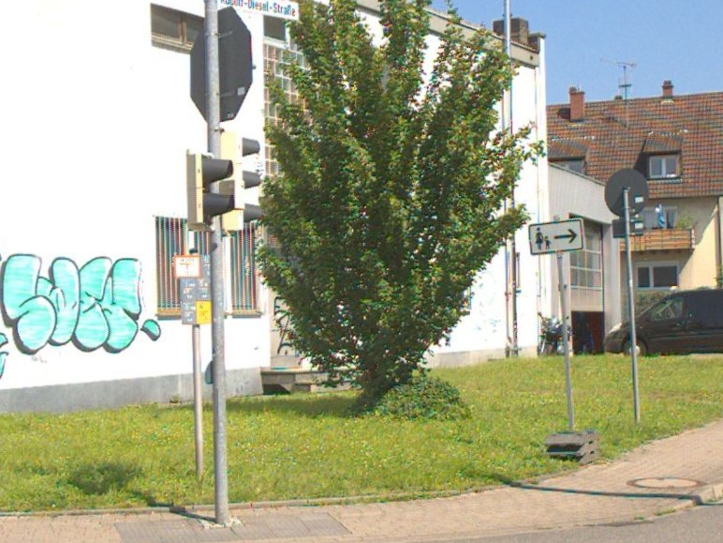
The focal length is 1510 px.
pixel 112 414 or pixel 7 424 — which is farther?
pixel 112 414

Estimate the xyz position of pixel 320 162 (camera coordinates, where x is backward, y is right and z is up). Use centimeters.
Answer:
(-1975, -53, 134)

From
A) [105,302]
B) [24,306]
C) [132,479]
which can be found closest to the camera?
[132,479]

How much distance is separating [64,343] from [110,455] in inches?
276

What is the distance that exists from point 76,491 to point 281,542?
2544 mm

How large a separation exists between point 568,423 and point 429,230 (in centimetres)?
289

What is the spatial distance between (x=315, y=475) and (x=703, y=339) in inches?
1159

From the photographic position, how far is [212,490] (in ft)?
44.2

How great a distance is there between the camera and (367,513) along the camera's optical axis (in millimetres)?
12843

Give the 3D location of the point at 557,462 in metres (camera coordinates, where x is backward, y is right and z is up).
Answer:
(-15.00, 1.94, -1.81)

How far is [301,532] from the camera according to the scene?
12.1 metres

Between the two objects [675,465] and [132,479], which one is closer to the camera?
[132,479]

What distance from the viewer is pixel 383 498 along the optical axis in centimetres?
1341

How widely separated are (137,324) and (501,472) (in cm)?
1073

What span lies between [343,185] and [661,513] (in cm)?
716

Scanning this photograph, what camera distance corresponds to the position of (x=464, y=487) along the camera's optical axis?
1395 centimetres

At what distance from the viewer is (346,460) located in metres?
14.8

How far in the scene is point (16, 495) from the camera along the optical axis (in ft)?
43.1

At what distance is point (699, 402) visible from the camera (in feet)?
73.7

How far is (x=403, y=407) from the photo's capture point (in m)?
18.9

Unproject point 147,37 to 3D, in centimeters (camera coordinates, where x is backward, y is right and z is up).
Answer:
(-2438, -344, 357)

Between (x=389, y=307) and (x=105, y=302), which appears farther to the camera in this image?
(x=105, y=302)

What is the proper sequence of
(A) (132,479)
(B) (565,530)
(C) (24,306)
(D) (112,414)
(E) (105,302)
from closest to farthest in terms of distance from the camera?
(B) (565,530) < (A) (132,479) < (D) (112,414) < (C) (24,306) < (E) (105,302)
